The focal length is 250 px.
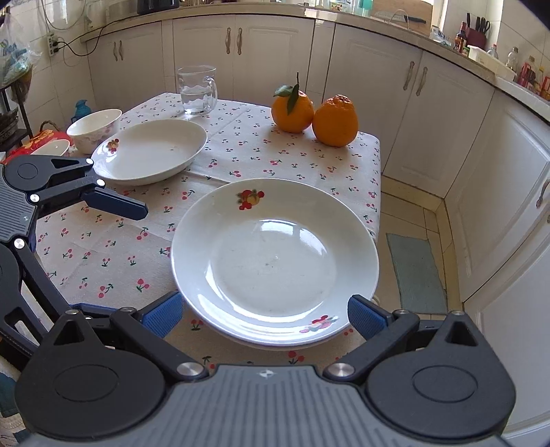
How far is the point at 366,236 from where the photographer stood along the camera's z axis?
0.23 meters

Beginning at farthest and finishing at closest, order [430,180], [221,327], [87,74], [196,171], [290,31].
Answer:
[87,74], [430,180], [290,31], [196,171], [221,327]

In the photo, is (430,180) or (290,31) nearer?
(290,31)

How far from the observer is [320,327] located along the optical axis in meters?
0.18

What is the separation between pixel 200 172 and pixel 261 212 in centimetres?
12.6

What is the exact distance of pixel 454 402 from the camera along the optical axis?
0.03 meters

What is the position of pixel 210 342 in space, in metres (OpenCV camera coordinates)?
(-0.045, 0.086, 0.191)

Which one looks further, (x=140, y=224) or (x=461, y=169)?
(x=461, y=169)

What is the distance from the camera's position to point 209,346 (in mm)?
189

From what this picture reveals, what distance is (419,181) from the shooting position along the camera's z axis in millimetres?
1116

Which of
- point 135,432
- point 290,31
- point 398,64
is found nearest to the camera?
point 135,432

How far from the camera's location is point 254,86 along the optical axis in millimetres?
1100

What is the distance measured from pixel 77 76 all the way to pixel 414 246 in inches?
91.95

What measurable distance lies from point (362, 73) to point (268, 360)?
3.704ft

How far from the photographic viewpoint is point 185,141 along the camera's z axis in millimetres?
375

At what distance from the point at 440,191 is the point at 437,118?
0.40 meters

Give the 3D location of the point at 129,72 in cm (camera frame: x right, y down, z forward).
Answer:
(-87.5, -104.8, 121.0)

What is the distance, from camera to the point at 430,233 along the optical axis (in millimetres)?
1071

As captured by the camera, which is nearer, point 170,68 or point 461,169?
point 461,169

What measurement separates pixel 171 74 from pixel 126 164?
3.918 ft

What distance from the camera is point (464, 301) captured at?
703 millimetres

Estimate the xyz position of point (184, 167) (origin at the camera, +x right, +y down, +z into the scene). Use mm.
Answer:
(-107, -90, 315)

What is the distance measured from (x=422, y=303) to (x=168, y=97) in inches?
42.49
